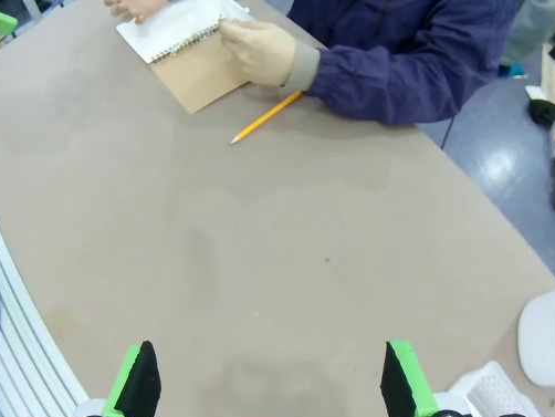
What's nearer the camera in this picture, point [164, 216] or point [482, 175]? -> point [164, 216]
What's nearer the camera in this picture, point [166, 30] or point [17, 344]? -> point [17, 344]
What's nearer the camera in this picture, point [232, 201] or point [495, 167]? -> point [232, 201]
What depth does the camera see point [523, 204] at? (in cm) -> 157.6
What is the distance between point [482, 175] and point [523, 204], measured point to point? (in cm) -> 23.7
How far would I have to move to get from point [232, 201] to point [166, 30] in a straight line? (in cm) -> 37.0
